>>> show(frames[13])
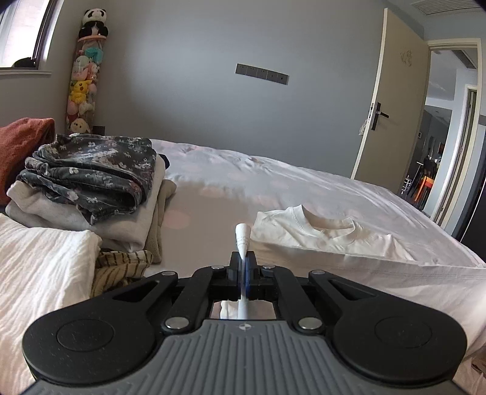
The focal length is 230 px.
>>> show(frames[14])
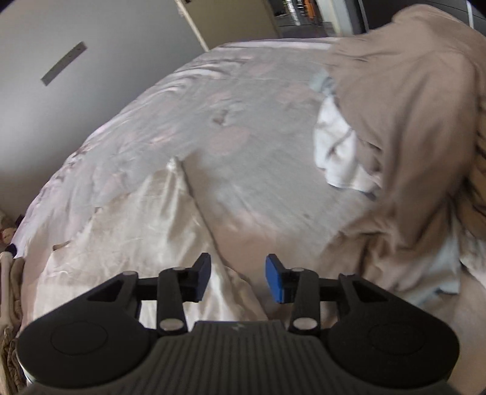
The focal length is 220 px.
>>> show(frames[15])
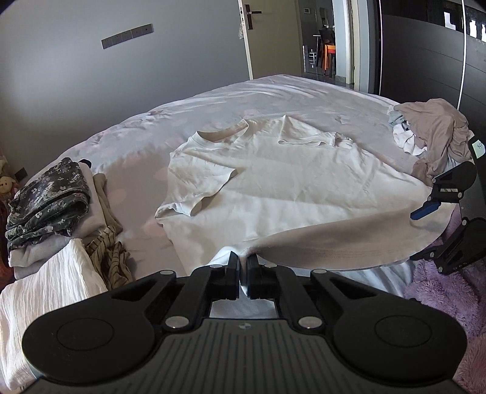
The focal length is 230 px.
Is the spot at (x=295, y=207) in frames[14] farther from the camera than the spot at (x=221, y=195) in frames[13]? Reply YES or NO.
NO
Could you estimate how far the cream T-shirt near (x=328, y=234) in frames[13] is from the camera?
0.517 metres
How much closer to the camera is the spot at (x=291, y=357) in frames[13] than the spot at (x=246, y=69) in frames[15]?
1.853 metres
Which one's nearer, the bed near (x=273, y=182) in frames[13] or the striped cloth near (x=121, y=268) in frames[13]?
the striped cloth
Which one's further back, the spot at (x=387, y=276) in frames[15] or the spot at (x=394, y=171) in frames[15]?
the spot at (x=394, y=171) in frames[15]
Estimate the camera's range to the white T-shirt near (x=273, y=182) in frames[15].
0.475 metres
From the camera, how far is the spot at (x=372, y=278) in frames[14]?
0.133 metres
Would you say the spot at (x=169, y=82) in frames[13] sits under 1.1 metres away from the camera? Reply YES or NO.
NO
